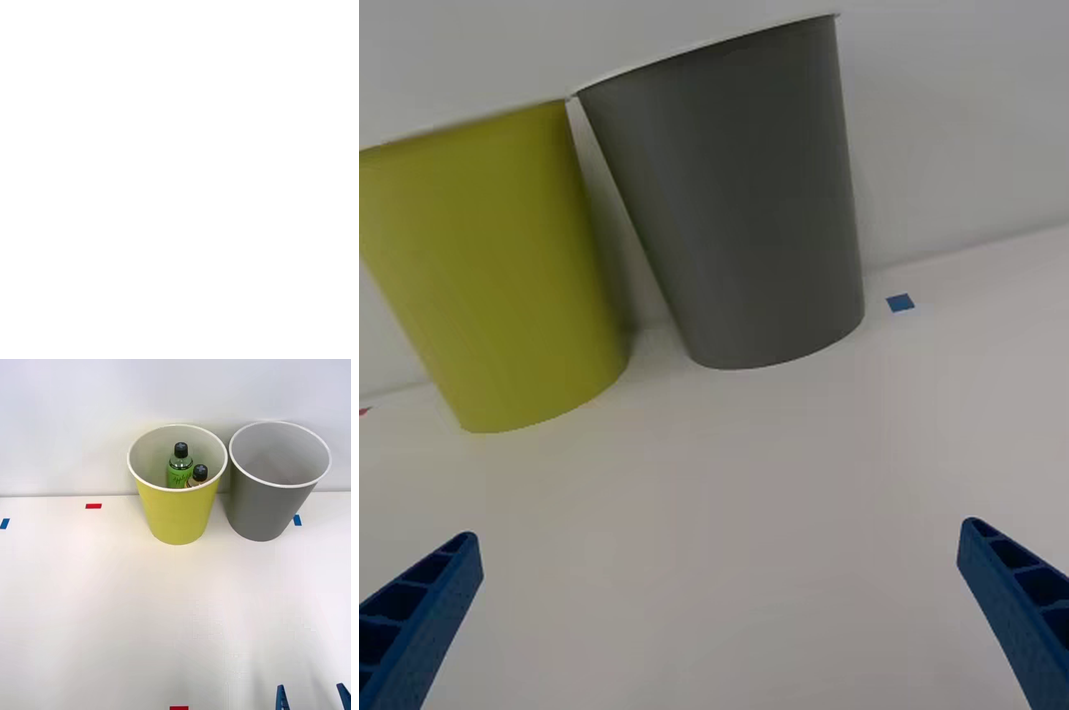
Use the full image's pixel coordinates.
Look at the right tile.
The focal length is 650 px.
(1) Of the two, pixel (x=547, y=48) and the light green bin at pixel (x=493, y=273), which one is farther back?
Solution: pixel (x=547, y=48)
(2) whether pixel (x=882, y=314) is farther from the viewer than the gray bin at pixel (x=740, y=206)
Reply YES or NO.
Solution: YES
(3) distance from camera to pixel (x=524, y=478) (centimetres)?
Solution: 43.8 centimetres
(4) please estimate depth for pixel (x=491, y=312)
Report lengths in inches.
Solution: 19.0 inches
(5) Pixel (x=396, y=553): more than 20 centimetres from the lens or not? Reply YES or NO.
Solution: YES
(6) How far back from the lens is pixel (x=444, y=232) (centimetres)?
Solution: 45.3 centimetres
